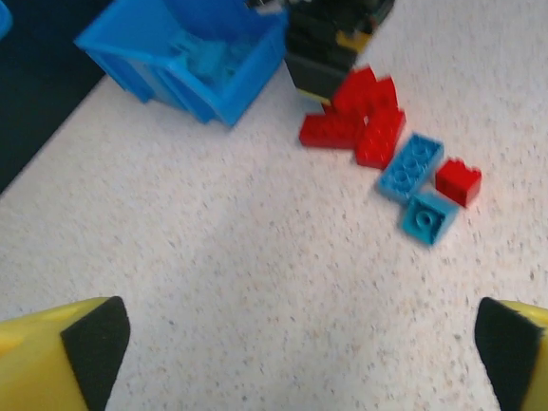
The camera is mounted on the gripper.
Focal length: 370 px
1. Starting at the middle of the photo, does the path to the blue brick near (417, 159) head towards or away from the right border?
towards
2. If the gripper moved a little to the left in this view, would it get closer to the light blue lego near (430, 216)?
no
